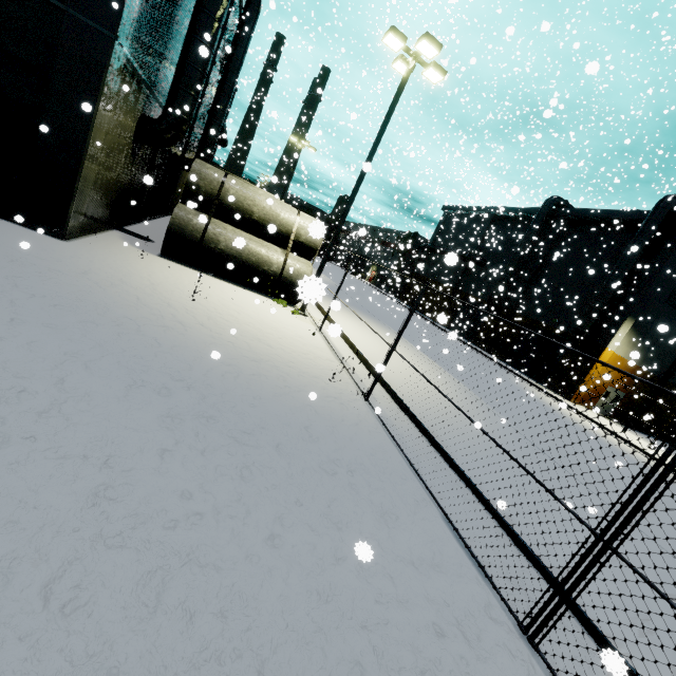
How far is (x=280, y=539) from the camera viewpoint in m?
3.47

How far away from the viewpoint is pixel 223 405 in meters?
5.25

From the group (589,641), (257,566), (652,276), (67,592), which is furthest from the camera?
(652,276)

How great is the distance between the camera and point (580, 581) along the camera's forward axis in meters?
3.44

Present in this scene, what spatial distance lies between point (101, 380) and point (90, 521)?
2.23m

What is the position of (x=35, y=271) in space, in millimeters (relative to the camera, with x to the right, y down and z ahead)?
(-5931, -1294, 6625)

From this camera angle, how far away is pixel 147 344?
5.93 meters

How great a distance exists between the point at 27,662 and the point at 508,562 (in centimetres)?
524

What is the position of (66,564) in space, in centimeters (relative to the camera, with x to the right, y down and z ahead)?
(-198, 165, 246)

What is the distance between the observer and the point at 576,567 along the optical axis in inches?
138

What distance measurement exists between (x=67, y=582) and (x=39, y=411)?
2014 mm

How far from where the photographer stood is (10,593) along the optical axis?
2193mm

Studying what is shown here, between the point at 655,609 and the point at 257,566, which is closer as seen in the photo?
the point at 257,566

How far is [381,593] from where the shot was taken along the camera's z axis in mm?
3414

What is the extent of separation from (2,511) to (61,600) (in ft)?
2.95

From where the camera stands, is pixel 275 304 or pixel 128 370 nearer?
pixel 128 370

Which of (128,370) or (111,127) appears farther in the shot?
(111,127)

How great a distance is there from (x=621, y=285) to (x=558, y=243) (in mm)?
8066

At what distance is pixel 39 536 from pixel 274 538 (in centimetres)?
191

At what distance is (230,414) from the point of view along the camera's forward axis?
511 centimetres

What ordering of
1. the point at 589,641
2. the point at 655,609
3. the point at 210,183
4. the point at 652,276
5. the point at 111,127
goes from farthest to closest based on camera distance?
the point at 652,276
the point at 210,183
the point at 111,127
the point at 655,609
the point at 589,641

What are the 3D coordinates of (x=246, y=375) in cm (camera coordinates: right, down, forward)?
(-177, 72, 653)

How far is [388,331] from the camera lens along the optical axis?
1891 centimetres
